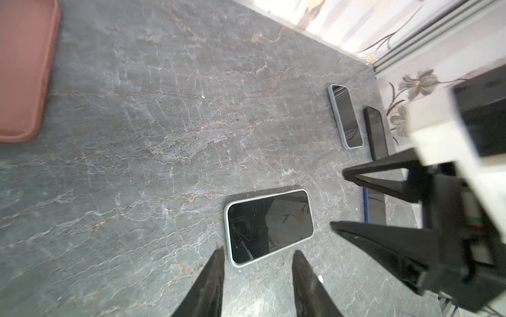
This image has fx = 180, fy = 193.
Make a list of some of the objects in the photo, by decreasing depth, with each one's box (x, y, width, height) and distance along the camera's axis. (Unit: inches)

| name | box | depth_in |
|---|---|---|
| black smartphone | [364, 106, 24, 54] | 19.1 |
| black smartphone | [328, 84, 35, 65] | 16.7 |
| black smartphone | [363, 187, 23, 38] | 15.8 |
| black smartphone | [224, 190, 89, 78] | 9.5 |

